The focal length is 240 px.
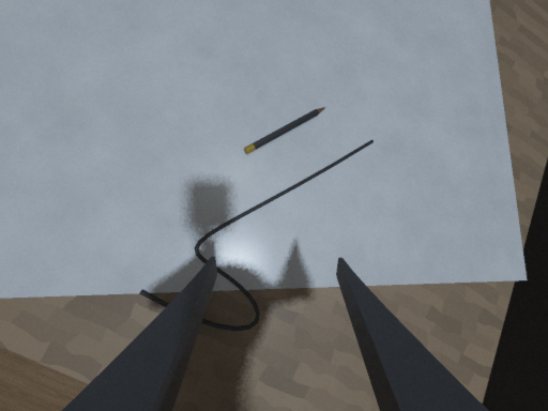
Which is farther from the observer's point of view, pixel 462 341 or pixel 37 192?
pixel 462 341

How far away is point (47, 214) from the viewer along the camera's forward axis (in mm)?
206

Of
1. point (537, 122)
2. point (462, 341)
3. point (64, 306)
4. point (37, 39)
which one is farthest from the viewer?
point (537, 122)

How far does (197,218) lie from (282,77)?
0.179 m

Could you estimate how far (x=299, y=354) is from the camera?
231 mm

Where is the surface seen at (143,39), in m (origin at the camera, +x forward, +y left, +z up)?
(0.242, 0.131, 0.168)

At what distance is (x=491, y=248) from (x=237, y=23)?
1.299 feet

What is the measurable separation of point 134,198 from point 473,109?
0.417 metres

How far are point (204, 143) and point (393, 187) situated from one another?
0.212 metres

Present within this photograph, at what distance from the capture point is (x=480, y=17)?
1.106ft

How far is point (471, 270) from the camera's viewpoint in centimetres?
27.9

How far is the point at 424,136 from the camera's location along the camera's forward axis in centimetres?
29.2

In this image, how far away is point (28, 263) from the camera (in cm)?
19.9

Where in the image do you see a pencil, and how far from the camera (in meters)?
[283,131], 0.250 meters

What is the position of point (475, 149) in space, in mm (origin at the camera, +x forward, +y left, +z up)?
(304, -256, 71)

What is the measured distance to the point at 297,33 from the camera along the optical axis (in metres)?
0.277

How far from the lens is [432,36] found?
1.036ft

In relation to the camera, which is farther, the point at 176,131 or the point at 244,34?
the point at 244,34
